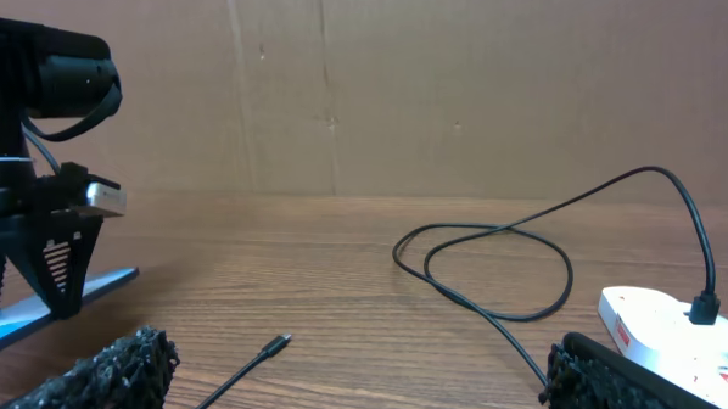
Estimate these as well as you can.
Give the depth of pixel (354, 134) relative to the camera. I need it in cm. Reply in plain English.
Pixel (354, 134) sits 61.4 centimetres from the camera.
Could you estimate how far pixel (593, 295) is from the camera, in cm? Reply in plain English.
Pixel (593, 295) appears at a camera distance of 38.8 centimetres.
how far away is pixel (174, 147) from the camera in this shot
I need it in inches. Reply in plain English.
From the viewpoint of this photo, pixel (174, 147) is 26.9 inches away.
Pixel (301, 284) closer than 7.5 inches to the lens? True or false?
false
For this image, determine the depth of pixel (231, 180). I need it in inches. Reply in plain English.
In camera coordinates, pixel (231, 180) has a depth of 27.1 inches.
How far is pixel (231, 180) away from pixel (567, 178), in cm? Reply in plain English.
Measured point to point, pixel (231, 180) and pixel (567, 178) are 54.2 centimetres apart.
